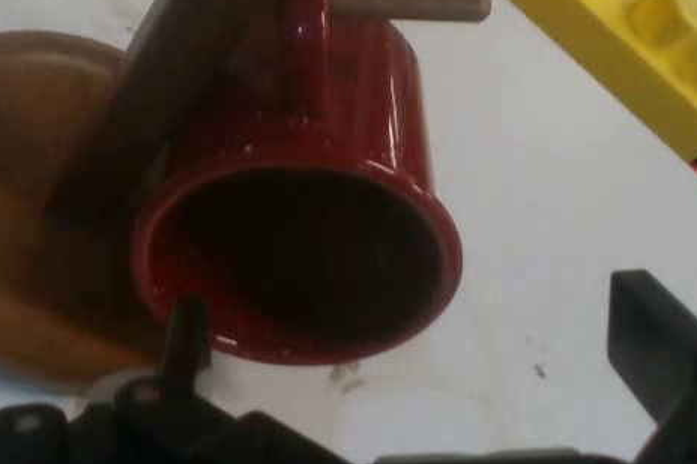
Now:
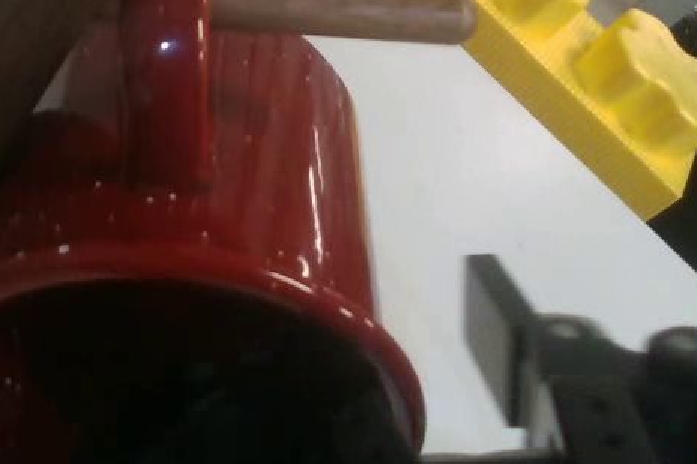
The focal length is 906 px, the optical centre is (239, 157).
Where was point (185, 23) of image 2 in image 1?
[312, 16]
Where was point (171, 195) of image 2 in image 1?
[305, 119]
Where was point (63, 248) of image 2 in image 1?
[248, 147]
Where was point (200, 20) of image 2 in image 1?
[323, 13]
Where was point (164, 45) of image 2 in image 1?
[300, 29]
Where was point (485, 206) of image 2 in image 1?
[532, 140]
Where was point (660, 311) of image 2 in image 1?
[684, 227]
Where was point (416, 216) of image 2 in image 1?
[473, 149]
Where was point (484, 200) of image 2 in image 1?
[531, 136]
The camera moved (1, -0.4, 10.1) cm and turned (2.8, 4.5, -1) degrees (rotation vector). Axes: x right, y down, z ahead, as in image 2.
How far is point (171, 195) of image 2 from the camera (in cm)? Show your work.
Match in image 1: (305, 119)
Lens distortion: small
Without the rotation = (305, 119) rotated by (-2.8, -4.5, 1) degrees = (234, 164)
Parallax in x = 234 - 171 = 63 px
Pixels from centre = 234 - 239 = -5 px
Depth = (focal length * move right - pixels from centre * move ahead) / parallax = (906 * 1 - (-5) * 10.1) / 63 = (906 - (-50.5)) / 63 = 956.5 / 63 = 15.2 cm
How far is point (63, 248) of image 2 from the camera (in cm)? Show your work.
Match in image 1: (248, 147)
Lens distortion: small
Without the rotation = (248, 147) rotated by (-2.8, -4.5, 1) degrees = (177, 191)
Parallax in x = 177 - 63 = 114 px
Pixels from centre = 177 - 239 = -62 px
Depth = (focal length * move right - pixels from centre * move ahead) / parallax = (906 * 1 - (-62) * 10.1) / 114 = (906 - (-626.2)) / 114 = 1532.2 / 114 = 13.4 cm
